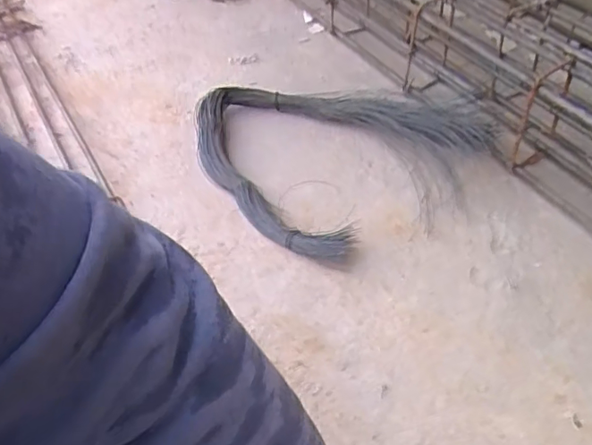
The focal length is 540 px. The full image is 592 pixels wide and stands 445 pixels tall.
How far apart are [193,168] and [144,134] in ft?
0.43

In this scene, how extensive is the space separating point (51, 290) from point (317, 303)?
0.47 m

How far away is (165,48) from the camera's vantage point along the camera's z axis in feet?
3.56

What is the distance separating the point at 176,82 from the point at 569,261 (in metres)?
0.70

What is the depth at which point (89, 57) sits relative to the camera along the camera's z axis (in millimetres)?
1083

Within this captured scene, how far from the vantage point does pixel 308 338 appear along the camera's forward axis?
23.72 inches

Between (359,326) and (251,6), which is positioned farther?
(251,6)

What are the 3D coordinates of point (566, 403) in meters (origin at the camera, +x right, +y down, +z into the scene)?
(0.269, 0.179, 0.534)

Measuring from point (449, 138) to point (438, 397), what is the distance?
37.9cm

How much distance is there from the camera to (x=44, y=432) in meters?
0.19

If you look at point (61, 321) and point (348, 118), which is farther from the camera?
point (348, 118)

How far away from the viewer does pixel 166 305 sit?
0.762ft

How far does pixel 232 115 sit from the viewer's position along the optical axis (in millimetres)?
899

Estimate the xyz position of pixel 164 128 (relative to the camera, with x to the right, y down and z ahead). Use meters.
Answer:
(-0.220, -0.158, 0.912)

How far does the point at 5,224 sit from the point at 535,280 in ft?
1.94

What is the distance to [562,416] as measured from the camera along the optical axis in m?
0.53

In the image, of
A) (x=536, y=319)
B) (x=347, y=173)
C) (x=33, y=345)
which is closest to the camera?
(x=33, y=345)

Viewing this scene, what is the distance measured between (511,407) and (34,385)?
47.6cm

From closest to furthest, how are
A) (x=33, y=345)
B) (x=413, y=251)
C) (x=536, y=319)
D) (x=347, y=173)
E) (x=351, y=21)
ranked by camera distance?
(x=33, y=345)
(x=536, y=319)
(x=413, y=251)
(x=347, y=173)
(x=351, y=21)

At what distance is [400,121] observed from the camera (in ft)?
2.66

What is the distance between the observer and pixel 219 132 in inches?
32.37

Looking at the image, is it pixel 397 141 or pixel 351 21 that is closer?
pixel 397 141

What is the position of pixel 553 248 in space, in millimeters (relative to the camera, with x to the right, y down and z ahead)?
(315, 32, 660)
